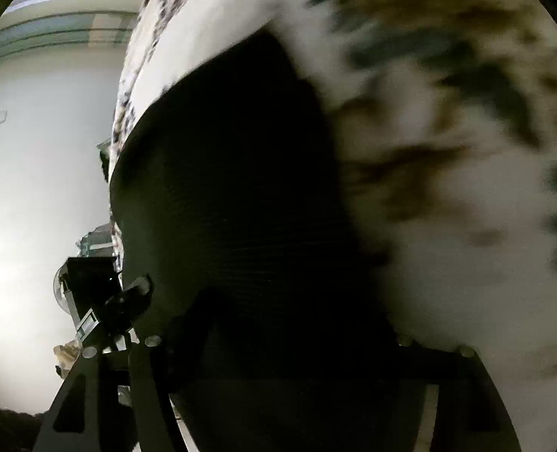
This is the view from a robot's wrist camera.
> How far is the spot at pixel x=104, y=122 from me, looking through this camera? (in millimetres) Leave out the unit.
1577
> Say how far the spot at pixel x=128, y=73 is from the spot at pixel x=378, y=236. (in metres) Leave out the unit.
0.827
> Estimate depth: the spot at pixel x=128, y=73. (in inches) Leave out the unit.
19.9
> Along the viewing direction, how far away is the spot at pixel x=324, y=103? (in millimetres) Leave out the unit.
82
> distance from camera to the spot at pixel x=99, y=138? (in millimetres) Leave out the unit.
1596
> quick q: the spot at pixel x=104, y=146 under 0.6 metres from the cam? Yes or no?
No
